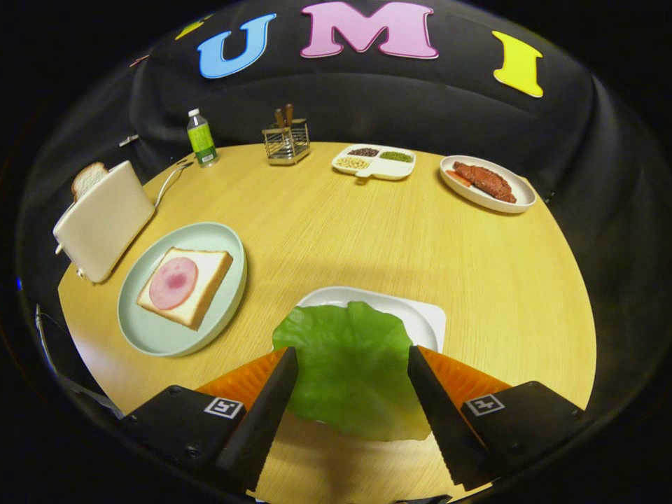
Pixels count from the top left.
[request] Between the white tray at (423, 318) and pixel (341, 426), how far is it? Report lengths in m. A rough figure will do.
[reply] 0.13 metres
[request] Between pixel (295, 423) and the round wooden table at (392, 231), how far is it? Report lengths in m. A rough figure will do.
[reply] 0.27 metres
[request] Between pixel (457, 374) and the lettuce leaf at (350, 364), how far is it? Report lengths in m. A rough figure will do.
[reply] 0.08 metres
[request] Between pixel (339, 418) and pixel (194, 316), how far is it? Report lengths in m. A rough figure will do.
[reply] 0.18 metres
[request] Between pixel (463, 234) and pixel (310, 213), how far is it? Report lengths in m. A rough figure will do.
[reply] 0.22 metres
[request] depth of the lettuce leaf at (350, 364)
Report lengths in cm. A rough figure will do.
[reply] 15 centimetres
